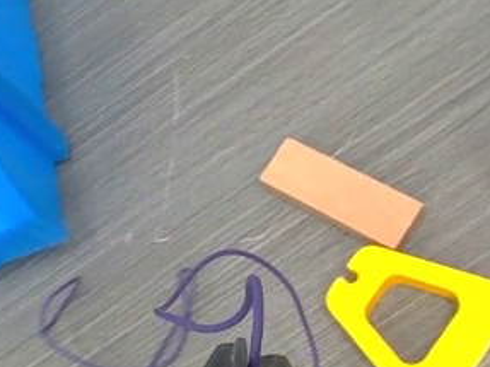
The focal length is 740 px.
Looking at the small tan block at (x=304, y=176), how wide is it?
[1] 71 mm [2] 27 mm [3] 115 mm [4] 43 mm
2
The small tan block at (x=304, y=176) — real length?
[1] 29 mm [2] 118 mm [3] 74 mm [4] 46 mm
3
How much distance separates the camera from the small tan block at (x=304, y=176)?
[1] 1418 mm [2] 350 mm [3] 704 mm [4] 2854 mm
2
